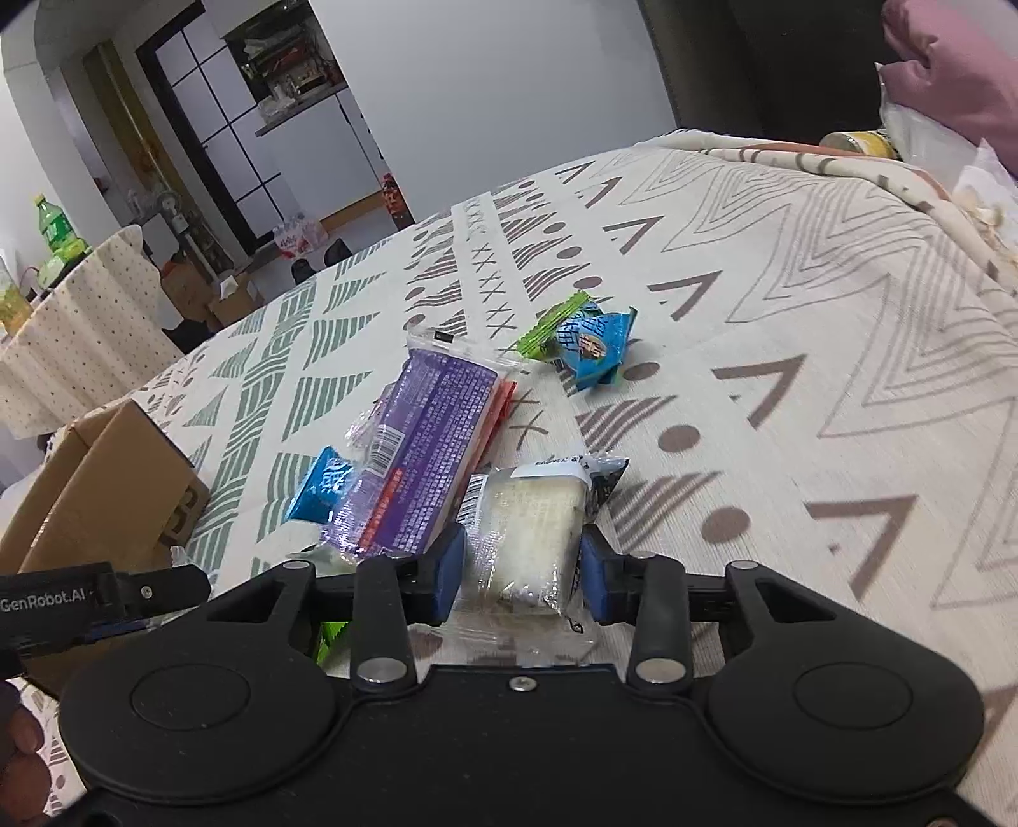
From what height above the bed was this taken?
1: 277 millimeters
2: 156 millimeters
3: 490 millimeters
2
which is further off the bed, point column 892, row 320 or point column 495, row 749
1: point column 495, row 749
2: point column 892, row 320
1
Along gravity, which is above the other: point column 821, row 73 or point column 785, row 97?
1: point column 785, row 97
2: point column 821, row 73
2
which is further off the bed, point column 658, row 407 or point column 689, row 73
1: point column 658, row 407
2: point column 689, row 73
2
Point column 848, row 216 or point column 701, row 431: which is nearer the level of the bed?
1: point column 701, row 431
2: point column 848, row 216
1
